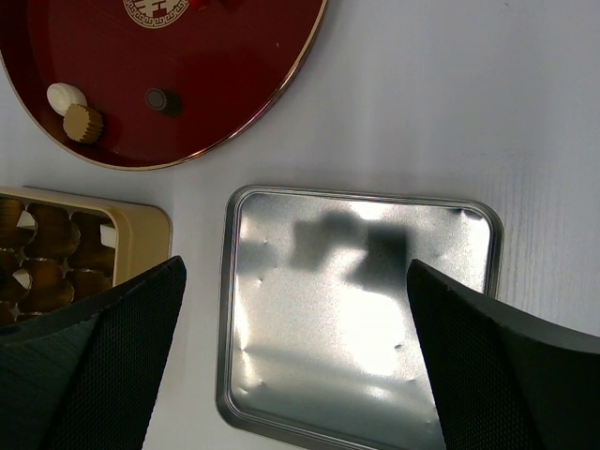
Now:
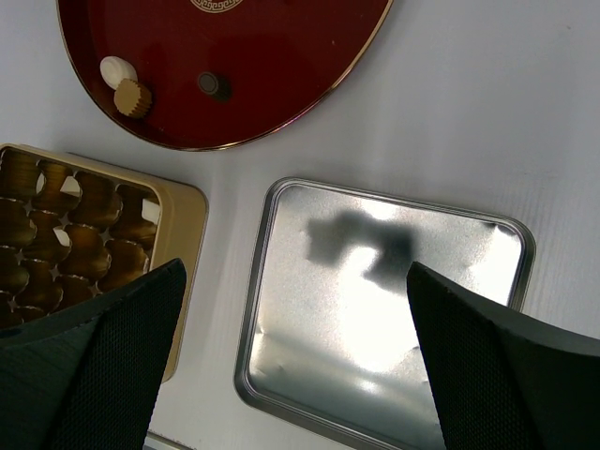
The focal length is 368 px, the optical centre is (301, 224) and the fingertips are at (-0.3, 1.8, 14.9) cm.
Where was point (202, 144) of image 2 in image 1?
[157, 162]
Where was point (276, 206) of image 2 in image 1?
[239, 217]
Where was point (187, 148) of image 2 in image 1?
[142, 167]
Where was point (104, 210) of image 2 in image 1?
[62, 241]
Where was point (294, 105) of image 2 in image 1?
[246, 112]
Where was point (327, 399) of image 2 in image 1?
[315, 410]
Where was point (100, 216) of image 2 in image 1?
[59, 247]
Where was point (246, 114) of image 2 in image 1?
[198, 127]
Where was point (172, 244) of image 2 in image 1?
[134, 267]
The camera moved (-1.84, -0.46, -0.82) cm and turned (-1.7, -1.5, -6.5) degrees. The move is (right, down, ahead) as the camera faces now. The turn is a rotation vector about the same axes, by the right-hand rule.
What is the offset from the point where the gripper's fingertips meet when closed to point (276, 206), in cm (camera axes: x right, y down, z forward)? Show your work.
In image 1: (239, 217)
Lens distortion: small
Corrected for the turn = (239, 217) rotated by (1.7, 1.5, 6.5) degrees = (251, 200)
Shift in x = 251 − 276 = -25 px
Pixels from centre = 251 − 301 = -50 px
Depth = (focal length × move right − pixels from centre × move ahead) / shift = (368 × (-1.84) − (-50) × (-0.82)) / (-25) = (-677.12 − 41) / (-25) = -718.12 / (-25) = 28.7 cm
Right of the camera = (x − centre x) × depth / focal length = (276 − 301) × 28.7 / 368 = -1.9 cm
Down from the camera = (y − centre y) × depth / focal length = (206 − 224) × 28.7 / 368 = -1.4 cm
Offset = (right, down, depth) − fingertips = (-1.9, -1.4, 28.7) − (-0.3, 1.8, 14.9) = (-1.6, -3.2, 13.8) cm
Would closing now pinch that exact spot? no
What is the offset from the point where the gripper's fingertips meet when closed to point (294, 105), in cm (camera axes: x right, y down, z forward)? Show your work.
In image 1: (246, 112)
Lens distortion: small
Corrected for the turn = (246, 112) rotated by (1.7, 1.5, 6.5) degrees = (269, 95)
Shift in x = 269 − 294 = -25 px
Pixels from centre = 269 − 301 = -32 px
Depth = (focal length × move right − pixels from centre × move ahead) / shift = (368 × (-1.84) − (-32) × (-0.82)) / (-25) = (-677.12 − 26.24) / (-25) = -703.36 / (-25) = 28.1 cm
Right of the camera = (x − centre x) × depth / focal length = (294 − 301) × 28.1 / 368 = -0.5 cm
Down from the camera = (y − centre y) × depth / focal length = (105 − 224) × 28.1 / 368 = -9.1 cm
Offset = (right, down, depth) − fingertips = (-0.5, -9.1, 28.1) − (-0.3, 1.8, 14.9) = (-0.2, -10.9, 13.2) cm
Would closing now pinch that exact spot? no
